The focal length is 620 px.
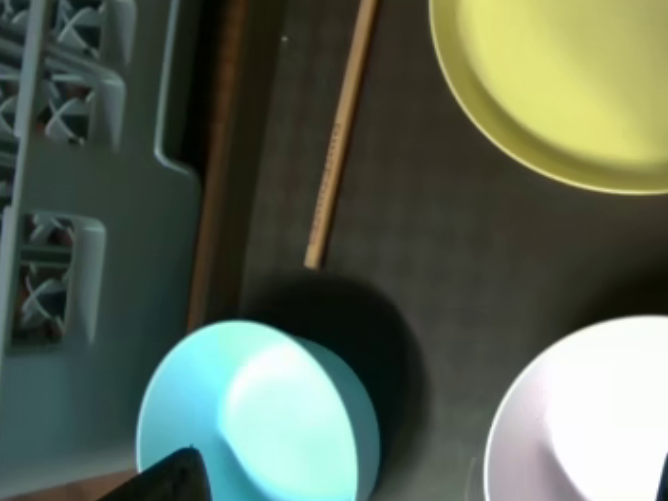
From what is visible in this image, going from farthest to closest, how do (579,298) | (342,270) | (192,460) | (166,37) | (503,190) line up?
(166,37), (342,270), (503,190), (579,298), (192,460)

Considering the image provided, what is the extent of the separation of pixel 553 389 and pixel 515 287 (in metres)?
0.051

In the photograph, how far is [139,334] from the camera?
33.2 cm

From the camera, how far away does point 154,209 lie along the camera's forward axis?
1.090ft

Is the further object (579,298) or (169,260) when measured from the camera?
(169,260)

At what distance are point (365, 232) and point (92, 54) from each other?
14.9cm

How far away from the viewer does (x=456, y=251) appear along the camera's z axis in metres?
0.278

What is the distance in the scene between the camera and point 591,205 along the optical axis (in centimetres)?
25.0

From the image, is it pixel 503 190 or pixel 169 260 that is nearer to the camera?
pixel 503 190

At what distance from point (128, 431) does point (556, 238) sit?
23.8 cm

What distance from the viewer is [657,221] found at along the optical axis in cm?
23.6

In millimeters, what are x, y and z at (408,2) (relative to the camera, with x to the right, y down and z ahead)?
(37, -120, 300)

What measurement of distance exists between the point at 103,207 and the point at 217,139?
2.91 inches

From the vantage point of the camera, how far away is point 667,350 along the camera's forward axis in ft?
0.699

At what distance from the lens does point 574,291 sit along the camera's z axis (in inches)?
9.86

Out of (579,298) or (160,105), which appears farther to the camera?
(160,105)

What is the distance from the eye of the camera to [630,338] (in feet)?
0.692

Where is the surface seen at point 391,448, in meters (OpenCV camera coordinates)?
(0.028, 0.094, 0.287)

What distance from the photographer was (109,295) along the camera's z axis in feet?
1.035

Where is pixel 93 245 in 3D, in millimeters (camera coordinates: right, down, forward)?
(-112, -2, 311)

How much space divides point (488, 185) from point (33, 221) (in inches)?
7.87

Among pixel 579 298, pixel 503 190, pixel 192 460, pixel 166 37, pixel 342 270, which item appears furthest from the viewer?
pixel 166 37

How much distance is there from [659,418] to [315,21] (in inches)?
9.86
